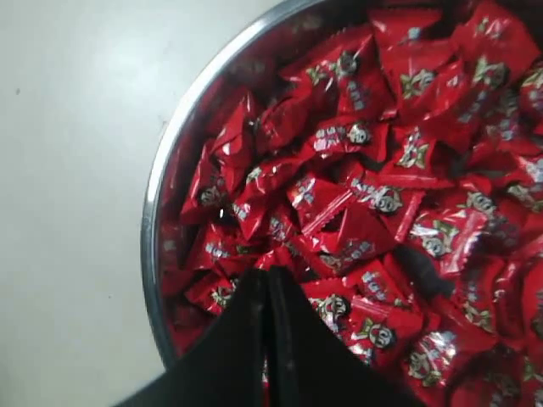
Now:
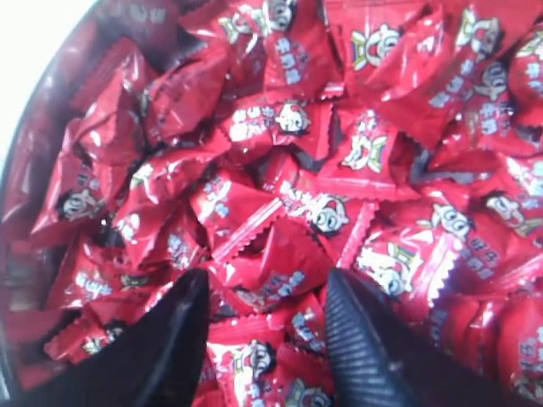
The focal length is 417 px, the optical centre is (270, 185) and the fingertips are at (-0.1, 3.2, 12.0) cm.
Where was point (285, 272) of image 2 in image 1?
[356, 241]
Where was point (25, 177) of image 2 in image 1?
[172, 179]
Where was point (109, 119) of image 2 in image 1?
[236, 137]
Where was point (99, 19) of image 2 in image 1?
[225, 73]
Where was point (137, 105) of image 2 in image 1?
[251, 128]
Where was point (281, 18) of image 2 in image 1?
[349, 68]
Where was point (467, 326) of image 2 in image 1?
[495, 278]
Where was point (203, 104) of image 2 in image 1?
[295, 126]
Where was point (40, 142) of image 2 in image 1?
[183, 155]
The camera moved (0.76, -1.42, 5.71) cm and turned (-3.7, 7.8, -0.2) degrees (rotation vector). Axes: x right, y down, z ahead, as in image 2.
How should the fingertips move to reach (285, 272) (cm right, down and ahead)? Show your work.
Same point in image 1: (356, 241)
Lens distortion: small
With the camera's turn undone = (356, 241) rotated by (3.7, -7.8, 0.2) degrees = (298, 213)
Parallax in y = 213 - 272 = -59 px
Pixels from centre = 213 - 185 = 28 px
Depth = (focal length · move down - pixels from centre · move ahead) / parallax = (417 · (-1.42) - 28 · 5.71) / (-59) = (-592.14 - 159.88) / (-59) = -752.02 / (-59) = 12.7 cm
Right of the camera = (x - centre x) · depth / focal length = (285 - 270) · 12.7 / 417 = 0.5 cm
Down from the camera = (y - centre y) · depth / focal length = (272 - 185) · 12.7 / 417 = 2.6 cm
From the fingertips = (right, down, depth) - fingertips = (0.5, 2.6, 12.7) - (-0.1, 3.2, 12.0) = (0.6, -0.6, 0.7) cm
Would closing now pinch that exact spot? maybe
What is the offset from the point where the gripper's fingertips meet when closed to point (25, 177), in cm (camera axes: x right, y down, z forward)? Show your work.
Same point in image 1: (172, 179)
Lens distortion: small
With the camera's turn undone = (172, 179) rotated by (3.7, -7.8, 0.2) degrees = (109, 151)
Parallax in x = 109 - 25 = 84 px
Pixels from centre = 109 - 270 = -161 px
Depth = (focal length · move right - pixels from centre · move ahead) / parallax = (417 · 0.76 - (-161) · 5.71) / 84 = (316.92 - (-919.31)) / 84 = 1236.23 / 84 = 14.7 cm
Right of the camera = (x - centre x) · depth / focal length = (25 - 270) · 14.7 / 417 = -8.6 cm
Down from the camera = (y - centre y) · depth / focal length = (177 - 185) · 14.7 / 417 = -0.3 cm
From the fingertips = (right, down, depth) - fingertips = (-8.6, -0.3, 14.7) - (-0.1, 3.2, 12.0) = (-8.5, -3.5, 2.7) cm
Would closing now pinch that exact spot? no
